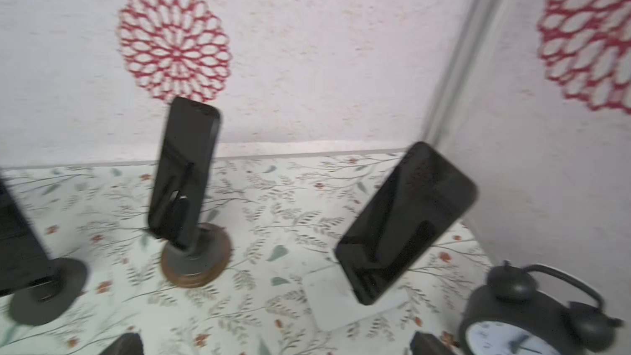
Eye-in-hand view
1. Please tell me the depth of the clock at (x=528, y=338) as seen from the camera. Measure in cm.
23.2 centimetres
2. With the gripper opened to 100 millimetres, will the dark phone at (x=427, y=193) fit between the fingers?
Yep
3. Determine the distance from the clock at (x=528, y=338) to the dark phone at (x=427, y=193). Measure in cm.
14.0 centimetres
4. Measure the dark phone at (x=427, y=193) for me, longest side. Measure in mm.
143 millimetres
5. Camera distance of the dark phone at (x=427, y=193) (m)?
0.233 metres
